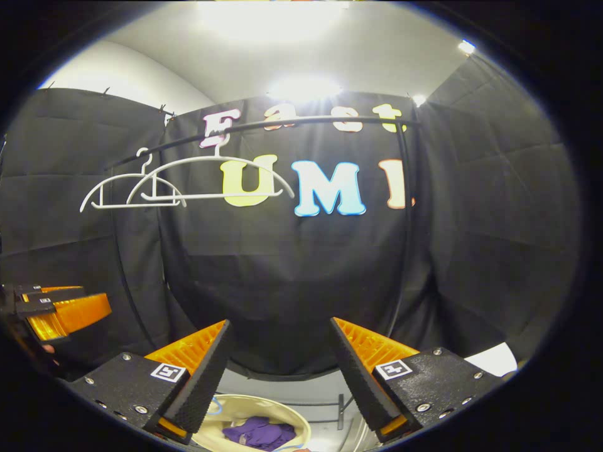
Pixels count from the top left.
Of the black rail at (x=279, y=122) and the point at (x=377, y=310), the shallower in depth is the black rail at (x=279, y=122).
Measured from the camera, the point at (x=199, y=167) is 38.1 inches away.
The distance between the lens and the point at (x=146, y=118) is 36.6 inches.
